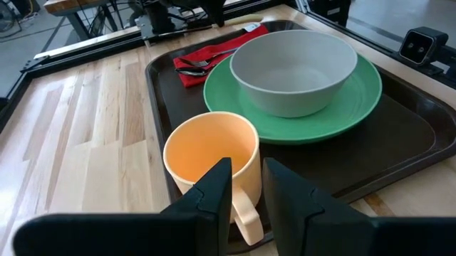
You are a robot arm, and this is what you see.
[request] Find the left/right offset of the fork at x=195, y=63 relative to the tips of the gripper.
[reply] left by 3.3 inches
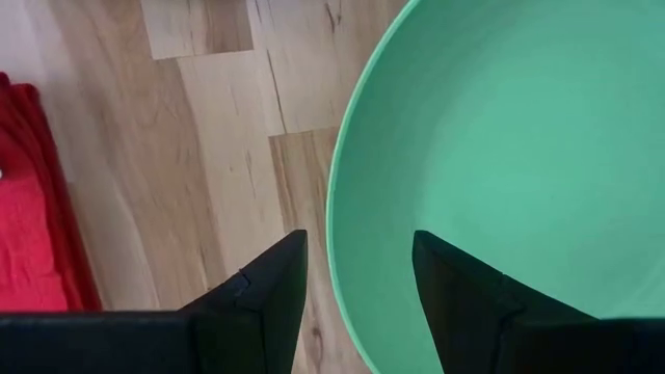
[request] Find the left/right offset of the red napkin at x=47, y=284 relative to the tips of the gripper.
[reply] left by 5.3 inches
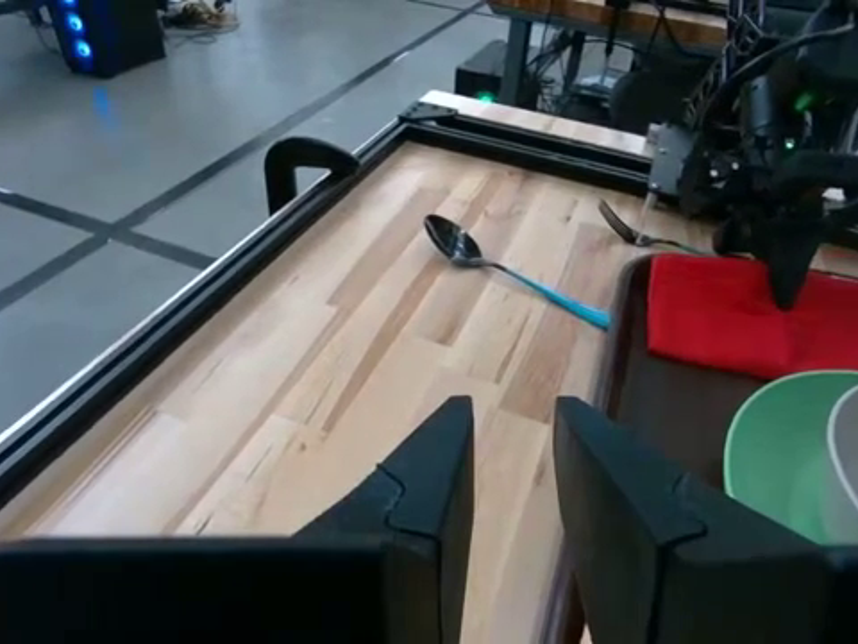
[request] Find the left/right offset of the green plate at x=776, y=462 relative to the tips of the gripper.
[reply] right by 7.6 inches
